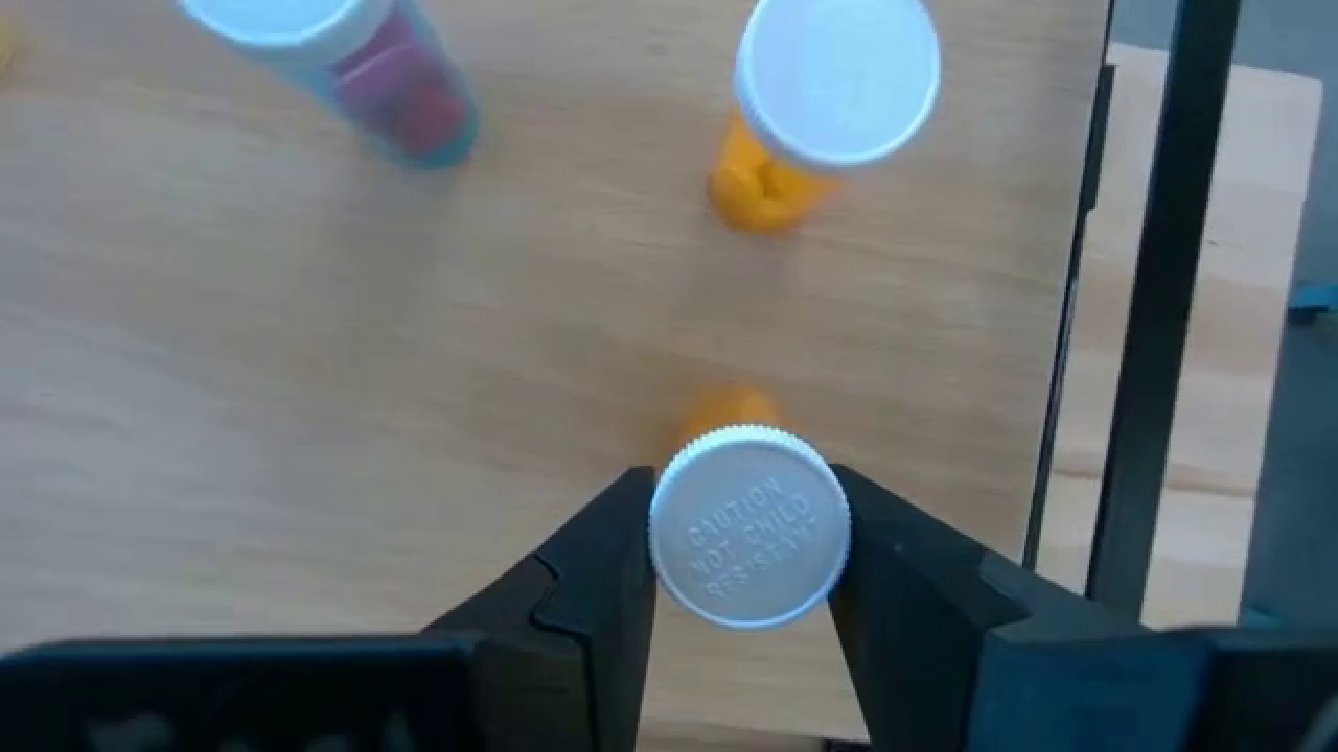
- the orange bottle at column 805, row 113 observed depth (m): 0.086
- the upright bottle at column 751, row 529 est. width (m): 0.027
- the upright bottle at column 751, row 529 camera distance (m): 0.089
